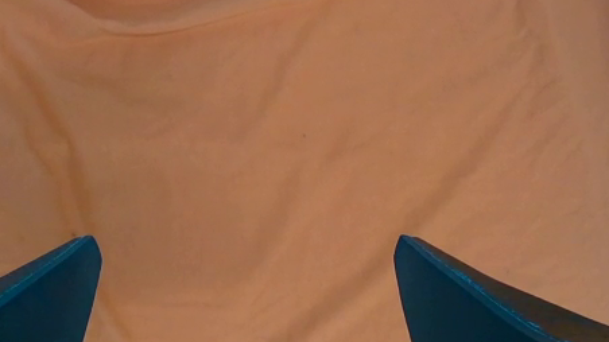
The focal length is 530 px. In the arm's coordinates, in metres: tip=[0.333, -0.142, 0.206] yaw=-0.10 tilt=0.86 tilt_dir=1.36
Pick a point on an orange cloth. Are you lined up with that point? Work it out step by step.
Orange cloth: pixel (243, 92)
Going straight down, the gripper lands at: (214, 203)
Gap right in the image ≈ 0.019 m
Gap up in the image ≈ 0.071 m
Image right, in the arm's axes = (cos(yaw), sin(yaw)) = (cos(-0.10), sin(-0.10)) = (0.995, -0.100)
Image up, in the arm's axes = (-sin(yaw), cos(yaw)) = (0.100, 0.995)
Move = gap right × image right + gap up × image up = 0.019 × (0.995, -0.100) + 0.071 × (0.100, 0.995) = (0.026, 0.069) m
New position = tip + move = (0.333, -0.142) + (0.026, 0.069) = (0.359, -0.073) m
Length of the move = √(0.026² + 0.069²) = 0.074 m
Lined up (within 0.02 m)? 0.074 ≥ 0.02, so no
